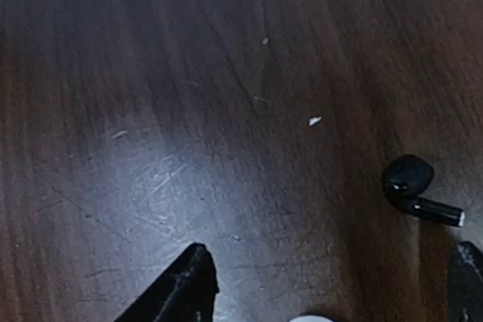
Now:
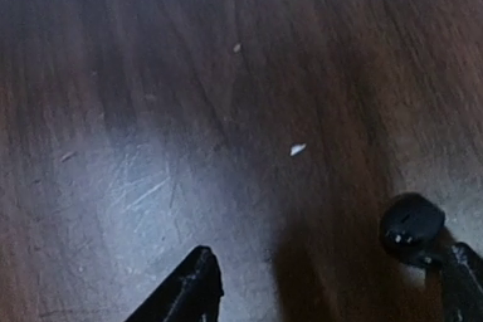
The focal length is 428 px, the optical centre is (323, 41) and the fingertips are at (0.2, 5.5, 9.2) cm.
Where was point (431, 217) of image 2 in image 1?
[423, 171]
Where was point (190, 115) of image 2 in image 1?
[226, 96]
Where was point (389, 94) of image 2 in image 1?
[388, 76]
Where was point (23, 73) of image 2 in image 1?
[77, 67]
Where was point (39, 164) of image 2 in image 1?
[92, 142]
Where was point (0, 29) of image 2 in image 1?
[55, 32]
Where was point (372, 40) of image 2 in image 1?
[375, 33]
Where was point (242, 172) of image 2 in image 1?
[269, 141]
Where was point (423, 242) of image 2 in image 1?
[416, 191]
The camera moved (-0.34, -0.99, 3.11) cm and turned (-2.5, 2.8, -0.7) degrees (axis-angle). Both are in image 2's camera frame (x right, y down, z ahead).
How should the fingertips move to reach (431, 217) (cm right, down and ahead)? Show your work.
Match in image 1: (423, 171)
Lens distortion: too large to triangulate
Depth by eye: about 10.3 cm
Right of the camera: about 2.8 cm
Down from the camera: about 4.6 cm
Offset = (right, down, depth) - fingertips = (2.8, 4.6, 10.3) - (0.2, 5.5, 9.2) = (2.6, -0.9, 1.1) cm
Between the fingers? maybe
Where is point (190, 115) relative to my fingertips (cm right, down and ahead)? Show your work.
Match in image 1: (226, 96)
Lens distortion: small
With the camera's turn undone = (226, 96) rotated by (2.5, -2.8, 0.7) degrees = (204, 76)
Parallax in y = 76 - 115 = -39 px
Pixels from centre = 76 - 41 = 35 px
Depth = (focal length * move down - pixels from centre * move ahead) / parallax = (428 * (-0.99) - 35 * 3.11) / (-39) = (-423.72 - 108.85) / (-39) = -532.57 / (-39) = 13.7 cm
Right of the camera: about -4.4 cm
Down from the camera: about 2.5 cm
Offset = (right, down, depth) - fingertips = (-4.4, 2.5, 13.7) - (0.2, 5.5, 9.2) = (-4.6, -3.0, 4.5) cm
Between the fingers? no
